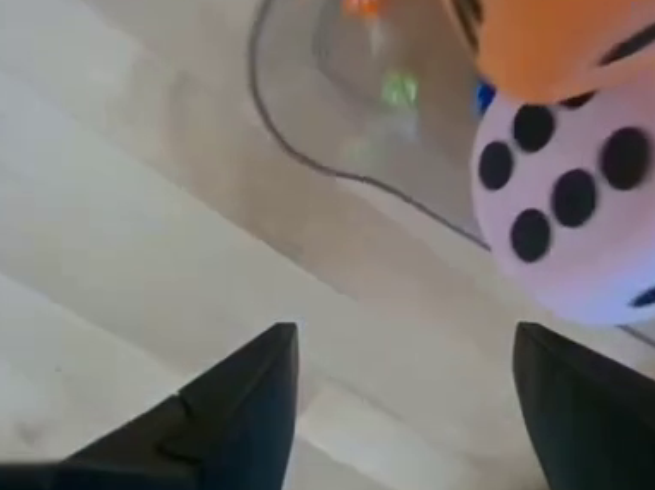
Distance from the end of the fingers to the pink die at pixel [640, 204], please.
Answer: Around 0.079 m to the pink die at pixel [640, 204].
